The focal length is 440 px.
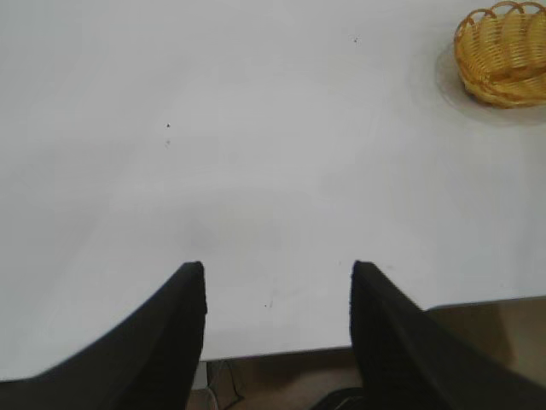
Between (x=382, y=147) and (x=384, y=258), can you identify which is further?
(x=382, y=147)

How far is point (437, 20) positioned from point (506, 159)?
0.18m

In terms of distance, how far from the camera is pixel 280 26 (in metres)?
0.51

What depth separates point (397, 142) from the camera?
43.9 cm

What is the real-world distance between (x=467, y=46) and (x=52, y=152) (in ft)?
1.42

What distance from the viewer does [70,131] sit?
17.88 inches

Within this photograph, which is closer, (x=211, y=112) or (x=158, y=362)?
(x=158, y=362)

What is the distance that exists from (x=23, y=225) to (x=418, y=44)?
44.4 cm

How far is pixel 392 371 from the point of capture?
88mm

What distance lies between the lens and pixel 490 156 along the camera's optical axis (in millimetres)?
429

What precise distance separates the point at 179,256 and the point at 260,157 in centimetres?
12.3

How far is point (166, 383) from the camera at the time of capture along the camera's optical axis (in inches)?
3.40

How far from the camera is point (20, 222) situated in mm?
413

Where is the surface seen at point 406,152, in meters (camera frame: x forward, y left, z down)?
(0.434, -0.126, -0.041)

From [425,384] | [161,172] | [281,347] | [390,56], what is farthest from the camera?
[390,56]

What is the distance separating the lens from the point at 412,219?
15.93 inches

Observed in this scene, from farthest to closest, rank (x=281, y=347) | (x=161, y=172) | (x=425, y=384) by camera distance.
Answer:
(x=161, y=172), (x=281, y=347), (x=425, y=384)

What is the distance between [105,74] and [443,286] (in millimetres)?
405

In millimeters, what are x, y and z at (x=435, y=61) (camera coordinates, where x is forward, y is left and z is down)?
(481, -170, -143)

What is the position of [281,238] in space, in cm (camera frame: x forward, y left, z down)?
(40.1, -0.2, 4.1)

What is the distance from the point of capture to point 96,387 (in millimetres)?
66

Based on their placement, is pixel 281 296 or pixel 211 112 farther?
pixel 211 112

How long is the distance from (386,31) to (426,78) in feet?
0.25
